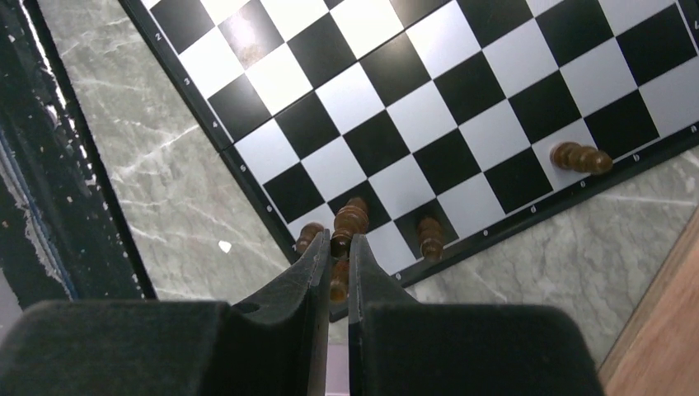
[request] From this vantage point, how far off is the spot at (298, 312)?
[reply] 7 centimetres
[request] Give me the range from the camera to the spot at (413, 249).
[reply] 23 centimetres
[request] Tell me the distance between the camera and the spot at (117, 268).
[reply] 28 centimetres
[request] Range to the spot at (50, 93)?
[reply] 26 centimetres
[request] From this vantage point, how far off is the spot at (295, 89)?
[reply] 22 centimetres
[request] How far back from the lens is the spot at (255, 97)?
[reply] 22 centimetres
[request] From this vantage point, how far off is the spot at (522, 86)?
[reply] 20 centimetres
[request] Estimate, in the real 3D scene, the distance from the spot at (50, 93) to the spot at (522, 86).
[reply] 32 centimetres
